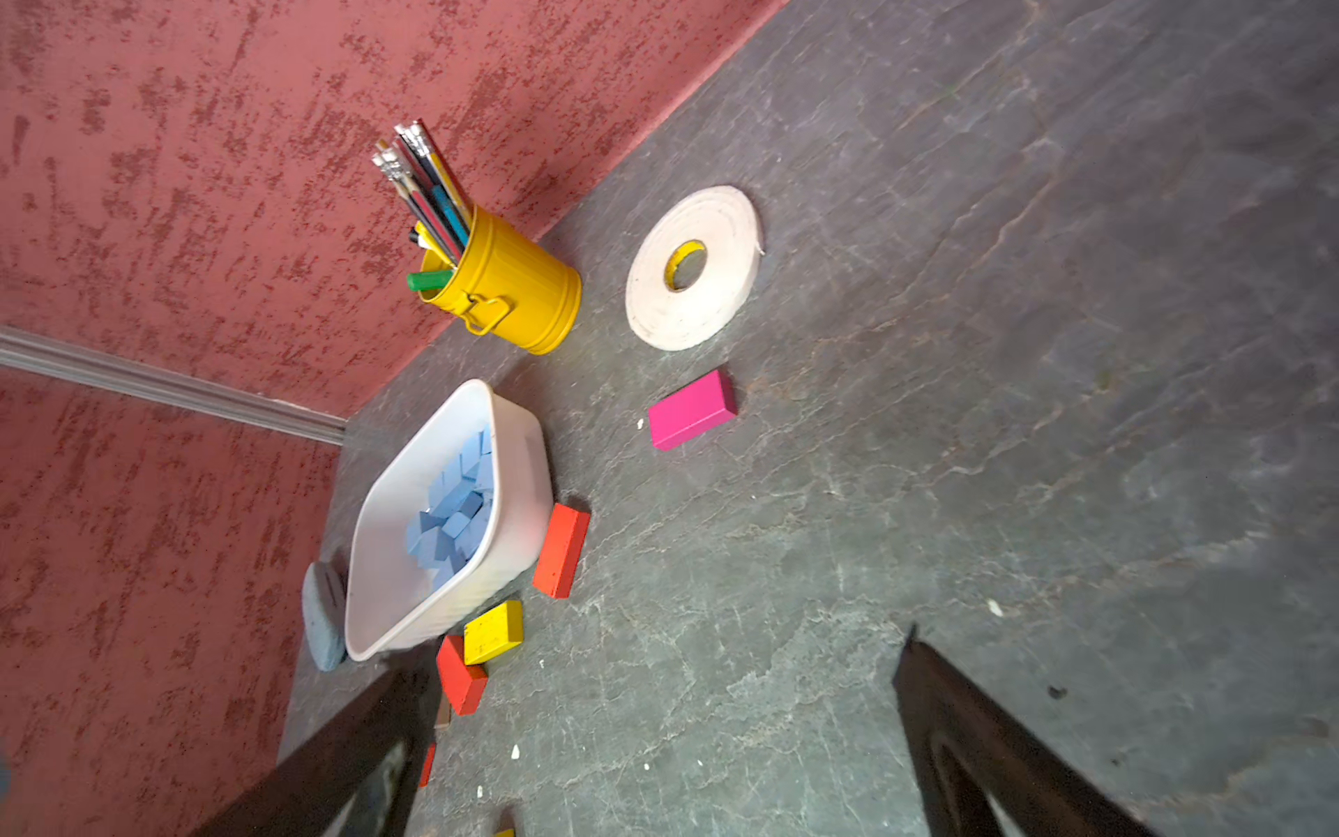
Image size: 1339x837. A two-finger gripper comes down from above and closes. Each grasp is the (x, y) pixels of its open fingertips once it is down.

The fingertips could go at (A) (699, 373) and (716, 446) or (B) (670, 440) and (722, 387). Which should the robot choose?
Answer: A

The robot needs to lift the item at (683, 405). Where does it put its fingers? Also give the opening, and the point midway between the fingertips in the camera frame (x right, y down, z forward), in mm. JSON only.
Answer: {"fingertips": [[646, 432], [750, 383]], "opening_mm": 87, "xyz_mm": [23, 0, 320]}

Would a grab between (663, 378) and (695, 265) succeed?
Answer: Yes

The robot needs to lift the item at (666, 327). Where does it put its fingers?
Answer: [[695, 266], [755, 186]]

